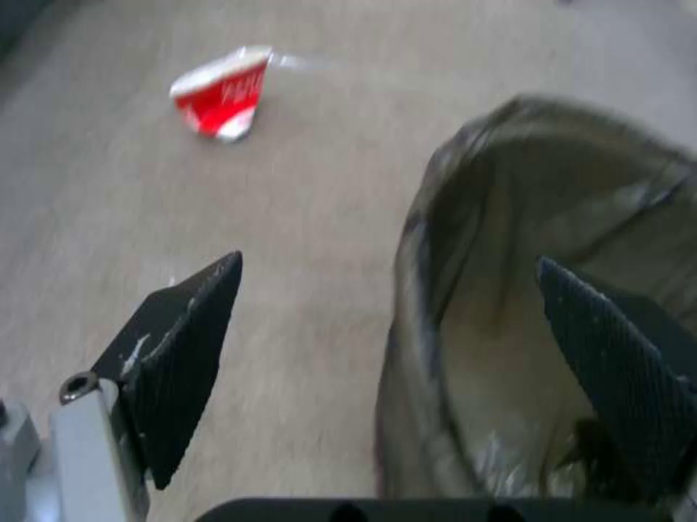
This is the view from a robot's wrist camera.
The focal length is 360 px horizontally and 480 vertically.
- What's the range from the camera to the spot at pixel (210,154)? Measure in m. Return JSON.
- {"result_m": 0.506}
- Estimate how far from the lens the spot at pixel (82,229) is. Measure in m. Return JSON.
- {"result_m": 0.425}
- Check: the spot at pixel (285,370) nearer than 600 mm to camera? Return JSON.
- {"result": true}
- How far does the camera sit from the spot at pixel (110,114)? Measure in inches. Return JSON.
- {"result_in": 20.6}
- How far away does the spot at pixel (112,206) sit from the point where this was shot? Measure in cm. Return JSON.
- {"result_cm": 44.5}
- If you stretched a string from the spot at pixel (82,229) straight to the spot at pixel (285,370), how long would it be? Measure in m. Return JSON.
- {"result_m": 0.285}
